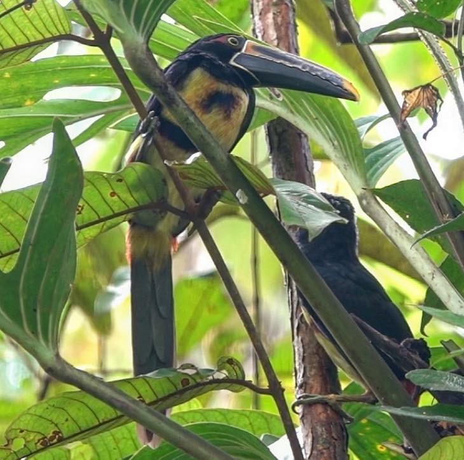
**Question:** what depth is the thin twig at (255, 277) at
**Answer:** It's 1.35 meters away.

